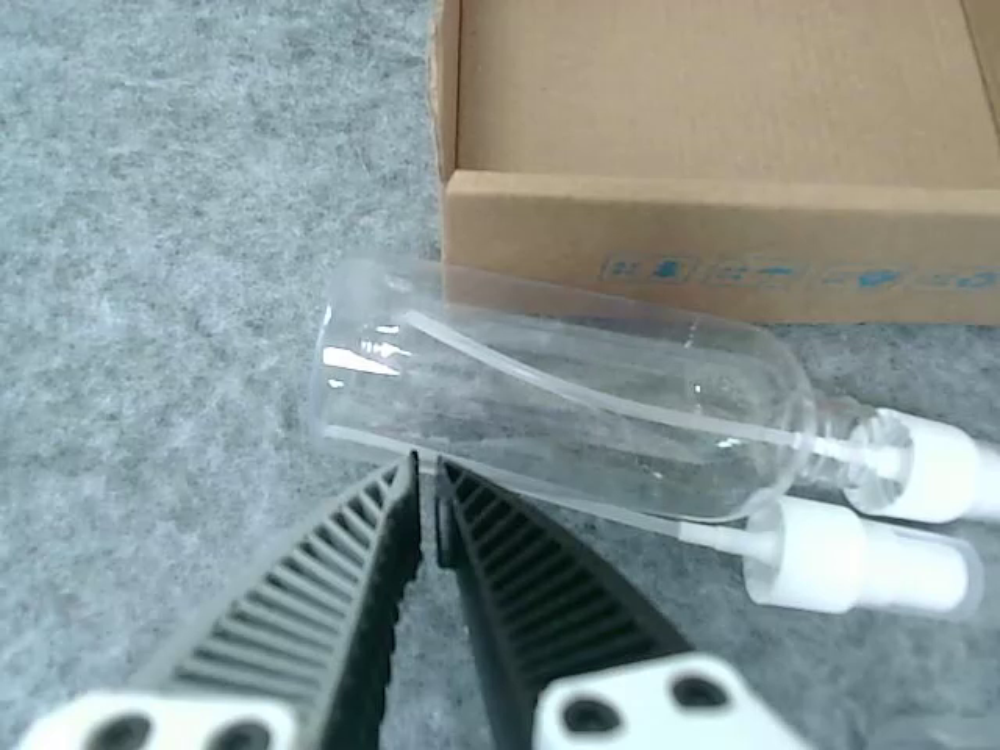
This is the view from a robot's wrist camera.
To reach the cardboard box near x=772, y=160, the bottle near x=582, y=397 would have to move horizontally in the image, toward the right.
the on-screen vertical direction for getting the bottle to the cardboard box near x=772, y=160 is up
